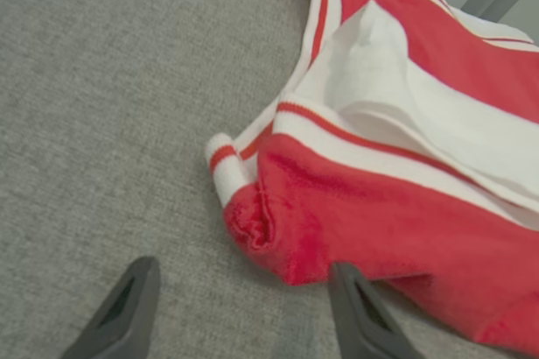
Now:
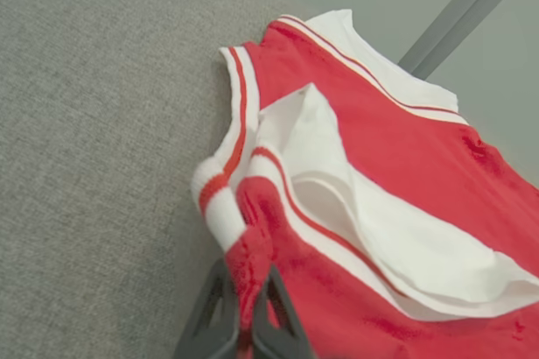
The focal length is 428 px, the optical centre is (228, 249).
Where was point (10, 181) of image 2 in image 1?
out of view
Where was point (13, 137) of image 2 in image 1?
out of view
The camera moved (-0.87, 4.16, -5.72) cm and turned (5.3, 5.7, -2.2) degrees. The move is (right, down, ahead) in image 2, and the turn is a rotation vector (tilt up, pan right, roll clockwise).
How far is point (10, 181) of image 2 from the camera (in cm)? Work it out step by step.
In image 1: out of view, so can't triangulate
Depth by eye ≈ 12.5 cm
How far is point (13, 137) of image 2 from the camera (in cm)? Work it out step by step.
In image 1: out of view, so can't triangulate
Depth by eye ≈ 13.3 cm
